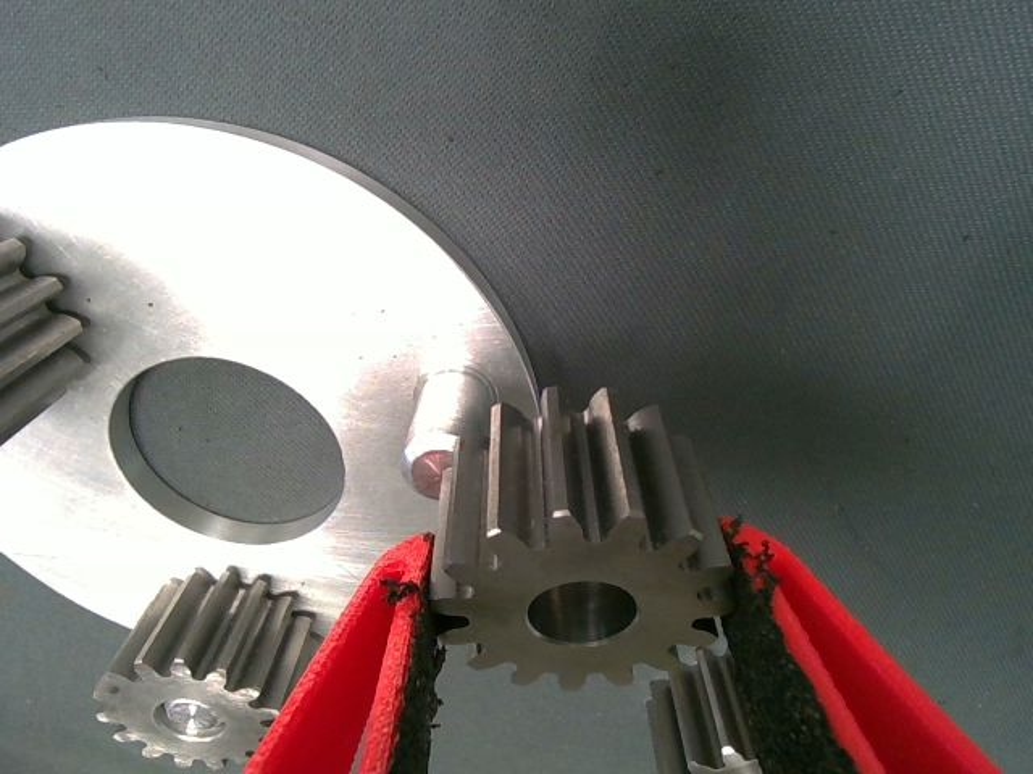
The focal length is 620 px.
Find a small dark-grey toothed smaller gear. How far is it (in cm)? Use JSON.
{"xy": [583, 557], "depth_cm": 7.6}
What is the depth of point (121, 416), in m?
0.14
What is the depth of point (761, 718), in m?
0.08
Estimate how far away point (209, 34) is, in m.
0.10
